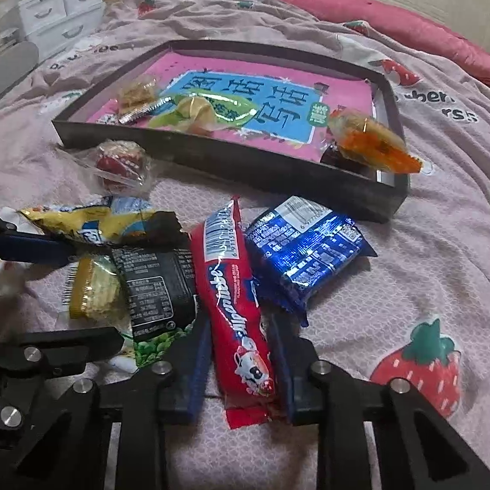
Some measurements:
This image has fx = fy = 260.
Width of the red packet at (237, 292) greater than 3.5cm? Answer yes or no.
No.
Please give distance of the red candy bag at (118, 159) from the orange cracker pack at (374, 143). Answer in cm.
About 14.7cm.
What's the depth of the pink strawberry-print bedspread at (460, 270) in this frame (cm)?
About 12.3cm.
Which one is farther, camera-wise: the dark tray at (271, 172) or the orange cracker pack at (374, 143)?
The dark tray.
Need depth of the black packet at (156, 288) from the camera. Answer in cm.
About 11.2cm.
